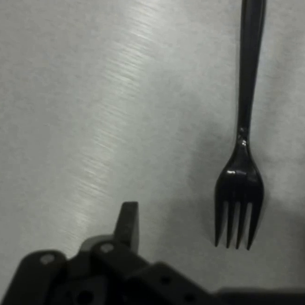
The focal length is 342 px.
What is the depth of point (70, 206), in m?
0.233
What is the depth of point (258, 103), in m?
0.194
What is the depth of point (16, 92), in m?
0.217
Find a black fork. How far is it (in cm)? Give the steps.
Pixel: (240, 180)
Endpoints: (238, 247), (241, 21)
Size in pixels = √((241 − 238)² + (247 − 21)²) = 226 px
Physical size ≈ 13.3 cm
Depth = focal length × physical size ÷ size in pixels = 342 × 13.3 ÷ 226 = 20.1 cm
